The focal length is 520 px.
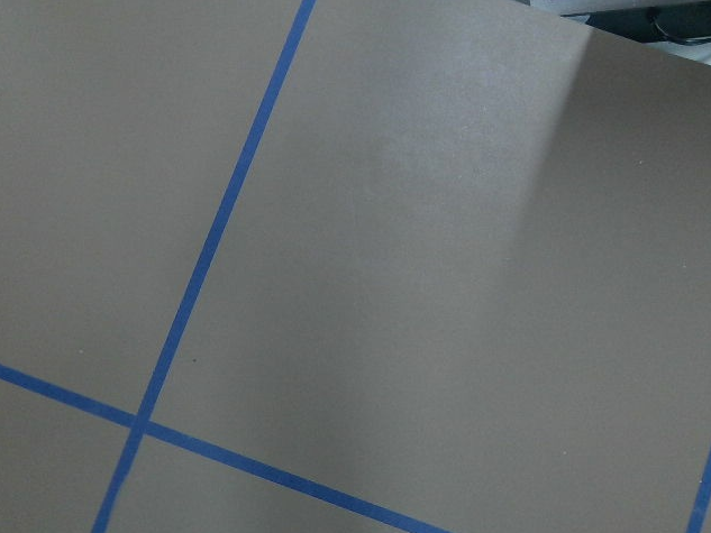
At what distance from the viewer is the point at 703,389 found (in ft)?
1.241

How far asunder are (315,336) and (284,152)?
0.466 feet

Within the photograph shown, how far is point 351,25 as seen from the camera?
0.405m

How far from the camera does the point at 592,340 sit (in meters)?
0.382

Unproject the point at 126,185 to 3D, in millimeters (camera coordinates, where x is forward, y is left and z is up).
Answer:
(394, 175, 62)

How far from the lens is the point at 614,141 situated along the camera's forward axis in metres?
0.396

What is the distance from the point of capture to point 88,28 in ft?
1.331

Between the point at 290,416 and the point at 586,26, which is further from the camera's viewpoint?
the point at 586,26

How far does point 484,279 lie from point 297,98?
0.655ft

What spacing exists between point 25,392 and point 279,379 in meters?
0.188

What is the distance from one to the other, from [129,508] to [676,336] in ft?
1.373

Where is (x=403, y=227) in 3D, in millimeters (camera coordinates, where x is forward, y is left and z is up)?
(391, -36, 30)

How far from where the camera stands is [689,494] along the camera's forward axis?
37.2 cm

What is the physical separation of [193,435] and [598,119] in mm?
386

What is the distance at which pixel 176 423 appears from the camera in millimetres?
378

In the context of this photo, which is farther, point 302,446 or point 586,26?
point 586,26

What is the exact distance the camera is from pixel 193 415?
0.379 m

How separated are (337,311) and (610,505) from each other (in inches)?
9.47

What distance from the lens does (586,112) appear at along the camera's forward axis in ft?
1.305

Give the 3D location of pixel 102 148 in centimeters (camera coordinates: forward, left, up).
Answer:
(39.7, 19.4, 9.1)
